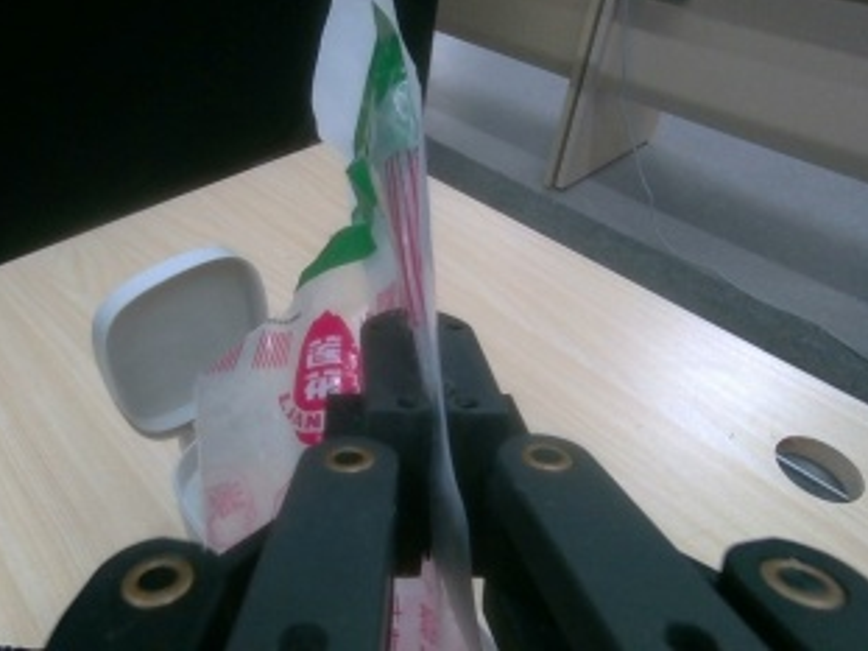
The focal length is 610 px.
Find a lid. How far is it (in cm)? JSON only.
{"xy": [177, 339], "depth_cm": 24.9}
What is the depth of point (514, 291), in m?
0.505
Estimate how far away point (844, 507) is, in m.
0.362
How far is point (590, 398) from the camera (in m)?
0.421
